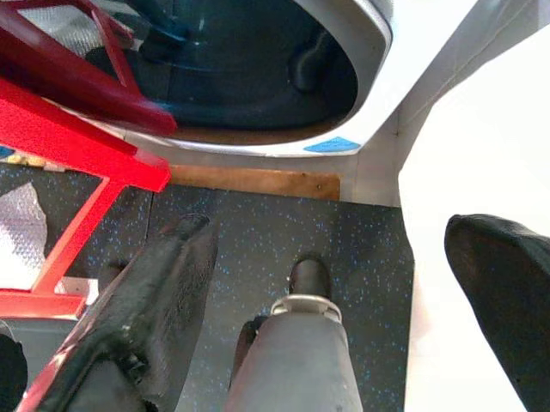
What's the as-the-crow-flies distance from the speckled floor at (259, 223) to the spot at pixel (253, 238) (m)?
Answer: 0.029 m
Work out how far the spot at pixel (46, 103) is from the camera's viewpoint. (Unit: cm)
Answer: 40.2 cm
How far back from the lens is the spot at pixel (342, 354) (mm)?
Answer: 208 mm
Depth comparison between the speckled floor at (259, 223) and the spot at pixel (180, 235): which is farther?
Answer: the speckled floor at (259, 223)
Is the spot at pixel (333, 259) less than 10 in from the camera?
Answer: no
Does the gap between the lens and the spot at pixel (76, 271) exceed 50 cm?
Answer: yes
